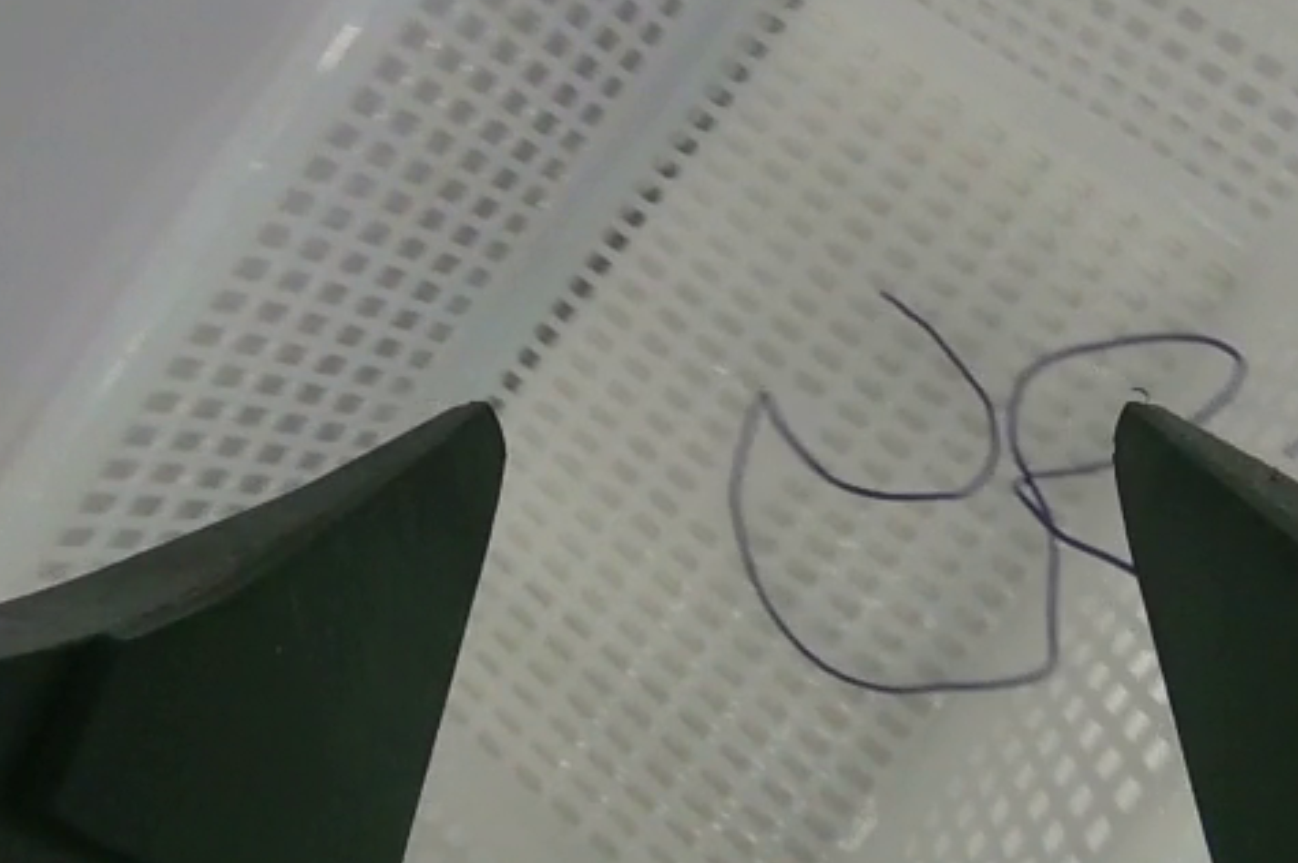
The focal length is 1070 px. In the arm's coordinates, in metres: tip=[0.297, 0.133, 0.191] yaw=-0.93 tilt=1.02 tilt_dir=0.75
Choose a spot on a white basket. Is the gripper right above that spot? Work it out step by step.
White basket: pixel (782, 4)
Where the gripper would land: (880, 448)
Error right in the picture ≈ -0.029 m
Error up in the picture ≈ 0.143 m
Picture right, in the arm's axes = (cos(yaw), sin(yaw)) = (cos(-0.93), sin(-0.93)) = (0.598, -0.802)
Picture up, in the arm's axes = (-sin(yaw), cos(yaw)) = (0.802, 0.598)
Move = error right · picture right + error up · picture up = -0.029 · (0.598, -0.802) + 0.143 · (0.802, 0.598) = (0.097, 0.109) m
Target = tip + move = (0.297, 0.133) + (0.097, 0.109) = (0.394, 0.242) m
Length of the move = √(0.097² + 0.109²) = 0.146 m
Lined up (within 0.02 m)? 0.146 ≥ 0.02, so no
